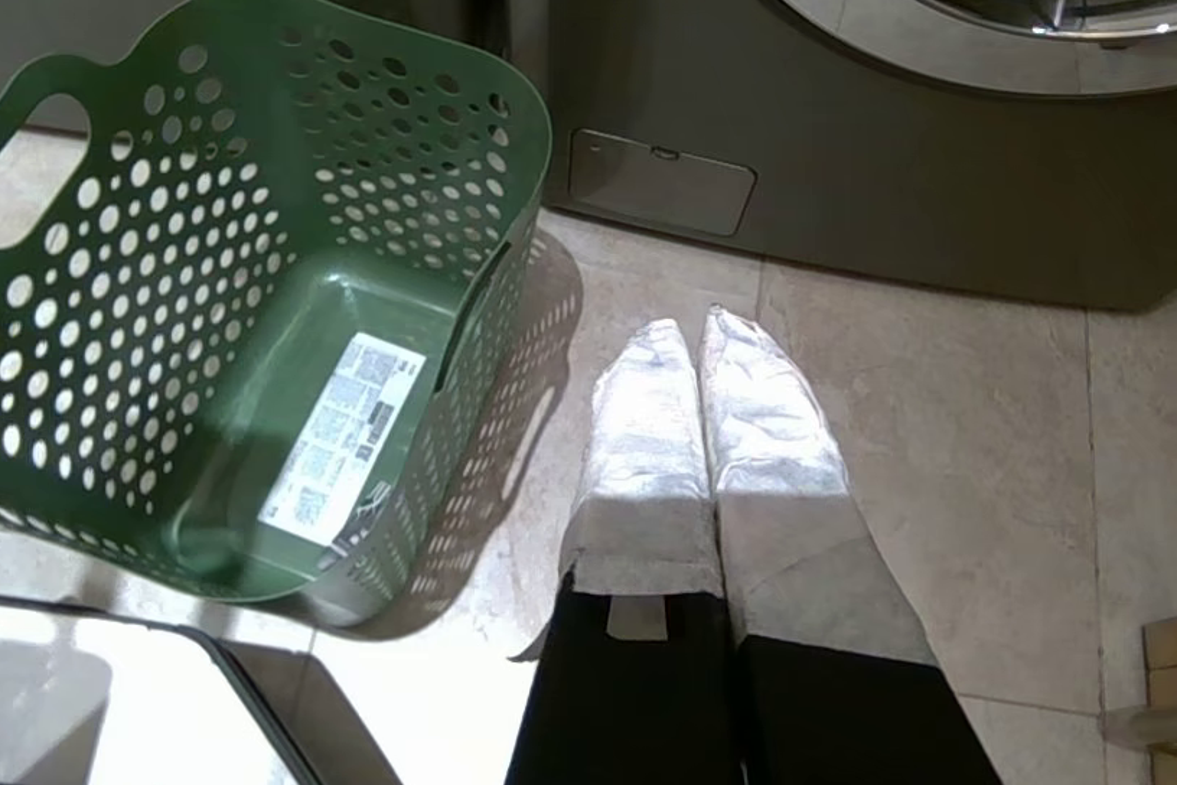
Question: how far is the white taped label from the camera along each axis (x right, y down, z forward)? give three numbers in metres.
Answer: (-0.264, 0.103, 0.818)

